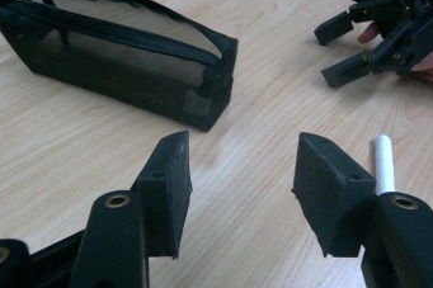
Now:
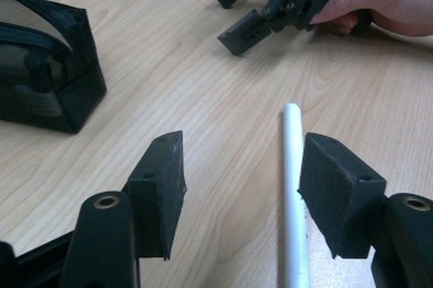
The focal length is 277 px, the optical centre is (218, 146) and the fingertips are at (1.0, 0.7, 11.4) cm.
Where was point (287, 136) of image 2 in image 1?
[380, 162]
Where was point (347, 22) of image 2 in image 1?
out of view
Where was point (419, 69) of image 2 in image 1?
out of view
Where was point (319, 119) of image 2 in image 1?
[405, 152]
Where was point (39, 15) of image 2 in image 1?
[211, 41]
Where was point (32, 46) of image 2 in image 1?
[207, 63]
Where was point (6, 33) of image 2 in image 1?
[194, 53]
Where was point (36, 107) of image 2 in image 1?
[194, 107]
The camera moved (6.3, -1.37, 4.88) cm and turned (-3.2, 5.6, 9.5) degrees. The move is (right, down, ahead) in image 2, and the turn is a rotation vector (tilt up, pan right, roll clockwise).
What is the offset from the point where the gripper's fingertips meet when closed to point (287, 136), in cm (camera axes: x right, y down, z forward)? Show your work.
In image 1: (380, 162)
Lens distortion: small
Corrected for the turn = (380, 162) rotated by (3.2, -5.6, -9.5) degrees = (345, 123)
Shift in x = 345 - 287 = 58 px
Pixels from centre = 345 - 218 = 127 px
Depth = (focal length * move right - pixels from centre * move ahead) / shift = (277 * 6.3 - 127 * 4.88) / 58 = (1745.1 - 619.76) / 58 = 1125.34 / 58 = 19.4 cm
Right of the camera = (x - centre x) * depth / focal length = (287 - 218) * 19.4 / 277 = 4.8 cm
Down from the camera = (y - centre y) * depth / focal length = (136 - 146) * 19.4 / 277 = -0.7 cm
Offset = (right, down, depth) - fingertips = (4.8, -0.7, 19.4) - (1.0, 0.7, 11.4) = (3.8, -1.4, 8.0) cm
Would the fingertips close on that exact spot? no
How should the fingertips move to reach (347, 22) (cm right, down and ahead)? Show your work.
In image 1: out of view, so can't triangulate
Estimated depth: about 25.1 cm
Right of the camera: about 11.8 cm
Down from the camera: about -11.4 cm
Offset = (right, down, depth) - fingertips = (11.8, -11.4, 25.1) - (1.0, 0.7, 11.4) = (10.8, -12.1, 13.7) cm
Would the fingertips close on that exact spot? no
